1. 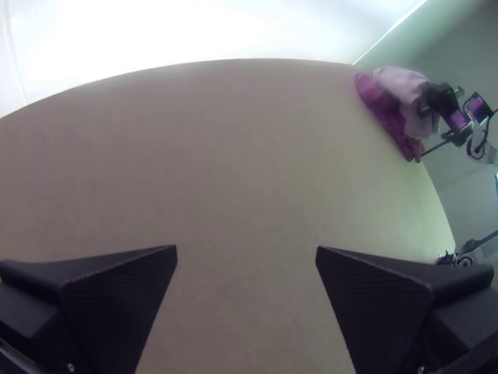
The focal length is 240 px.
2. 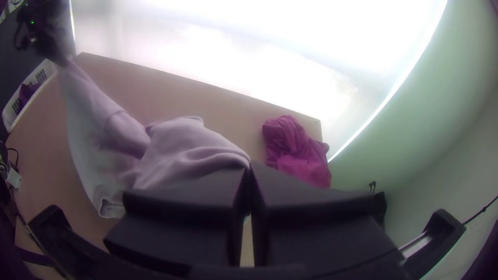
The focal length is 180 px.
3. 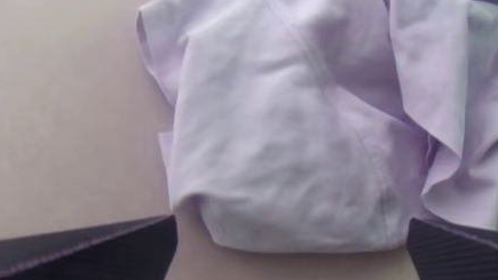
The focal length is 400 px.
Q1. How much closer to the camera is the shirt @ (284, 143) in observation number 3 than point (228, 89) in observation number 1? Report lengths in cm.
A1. 15.3 centimetres.

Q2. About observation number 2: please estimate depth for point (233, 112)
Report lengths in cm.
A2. 55.0 centimetres.

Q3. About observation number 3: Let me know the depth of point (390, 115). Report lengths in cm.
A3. 22.4 centimetres.

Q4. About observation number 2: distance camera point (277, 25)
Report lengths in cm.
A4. 56.6 centimetres.

